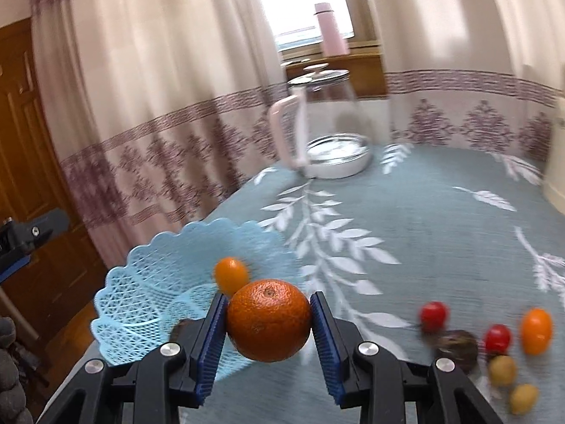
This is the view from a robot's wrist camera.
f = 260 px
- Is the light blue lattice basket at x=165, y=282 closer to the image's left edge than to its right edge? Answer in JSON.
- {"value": "yes"}
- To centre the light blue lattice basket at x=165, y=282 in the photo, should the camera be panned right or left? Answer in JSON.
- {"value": "left"}
